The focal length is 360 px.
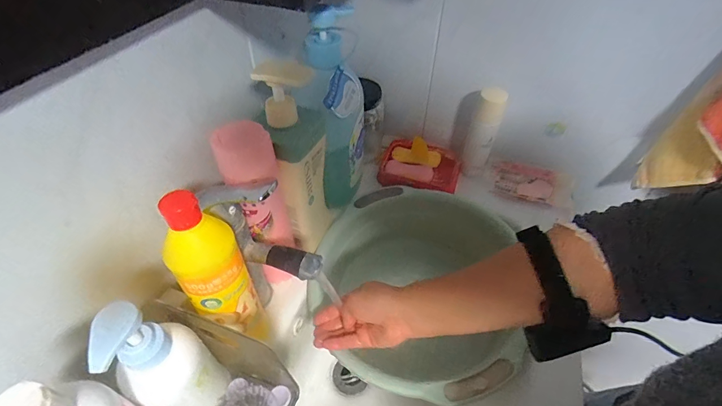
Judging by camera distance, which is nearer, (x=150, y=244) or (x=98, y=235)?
(x=98, y=235)

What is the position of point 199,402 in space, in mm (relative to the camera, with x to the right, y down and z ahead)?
(-149, 184, 335)

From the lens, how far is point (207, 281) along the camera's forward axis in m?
0.321

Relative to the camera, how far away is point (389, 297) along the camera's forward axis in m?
0.375

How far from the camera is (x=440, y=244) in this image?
2.014 ft

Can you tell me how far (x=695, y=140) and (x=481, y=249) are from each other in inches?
12.56

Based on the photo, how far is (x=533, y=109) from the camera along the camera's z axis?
0.598 meters

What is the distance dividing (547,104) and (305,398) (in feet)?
1.890

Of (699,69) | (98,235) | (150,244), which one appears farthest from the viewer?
(699,69)

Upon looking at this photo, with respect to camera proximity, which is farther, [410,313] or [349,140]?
[349,140]

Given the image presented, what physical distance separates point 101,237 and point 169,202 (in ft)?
0.277

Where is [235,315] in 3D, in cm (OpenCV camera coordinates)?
(-12.6, 11.4, 36.6)

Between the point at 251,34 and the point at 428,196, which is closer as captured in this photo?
the point at 251,34

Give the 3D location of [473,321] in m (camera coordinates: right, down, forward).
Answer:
(0.105, 0.110, 0.339)

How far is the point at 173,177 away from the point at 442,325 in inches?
12.31

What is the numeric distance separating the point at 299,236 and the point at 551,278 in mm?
312

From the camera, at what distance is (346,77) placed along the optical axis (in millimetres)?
470

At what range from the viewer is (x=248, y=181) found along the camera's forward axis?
14.44 inches

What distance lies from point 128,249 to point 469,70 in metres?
0.532

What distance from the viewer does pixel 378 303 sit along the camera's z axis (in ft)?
1.234

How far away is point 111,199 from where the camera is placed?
31.7 cm

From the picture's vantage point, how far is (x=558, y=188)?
0.628 metres

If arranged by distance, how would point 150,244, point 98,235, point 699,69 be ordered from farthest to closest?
point 699,69 → point 150,244 → point 98,235
